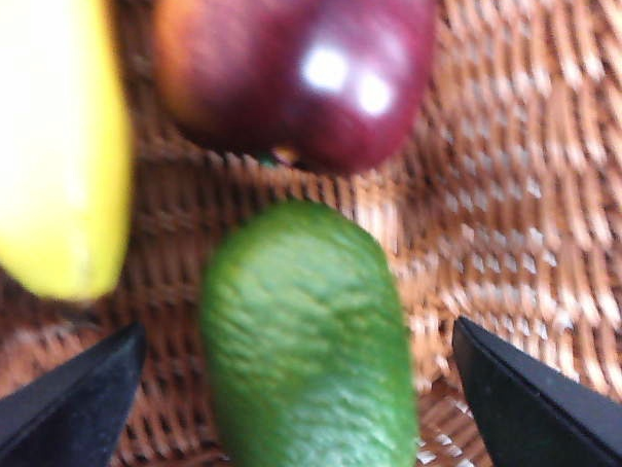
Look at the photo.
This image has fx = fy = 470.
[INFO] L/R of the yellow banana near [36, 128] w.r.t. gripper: left
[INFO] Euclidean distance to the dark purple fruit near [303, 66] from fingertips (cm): 6.7
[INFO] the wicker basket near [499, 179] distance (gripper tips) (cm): 7.1
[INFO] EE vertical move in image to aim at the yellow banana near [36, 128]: up
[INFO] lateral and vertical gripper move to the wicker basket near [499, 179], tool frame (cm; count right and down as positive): (5.6, -3.5)
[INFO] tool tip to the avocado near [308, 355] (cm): 2.0
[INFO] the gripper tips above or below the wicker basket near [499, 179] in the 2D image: below
